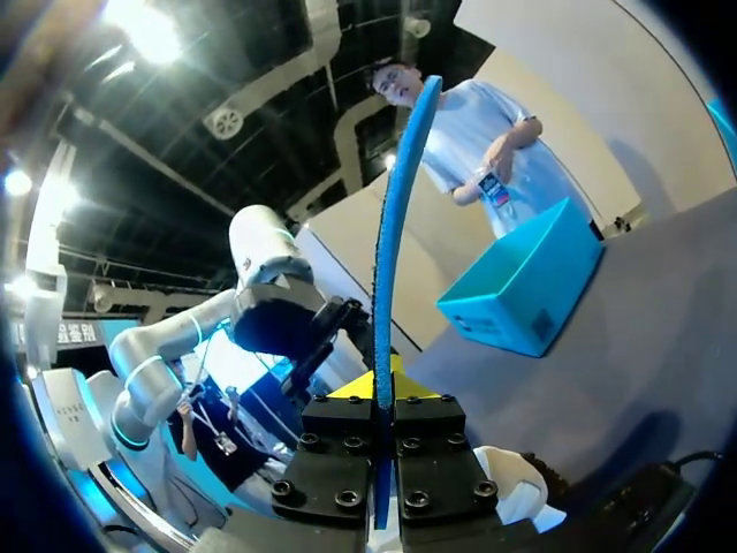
Relative to the camera, is the spot at <516, 394> farther off than the spot at <454, 342>? No.
If you measured from the camera, would the spot at <273, 415> or the spot at <546, 251> be closer? The spot at <546, 251>.
From where the camera sits, does the spot at <484, 277> lie nearer than the spot at <424, 340>? Yes.
How far does the camera sit from the spot at <260, 244>? 27.9 cm.
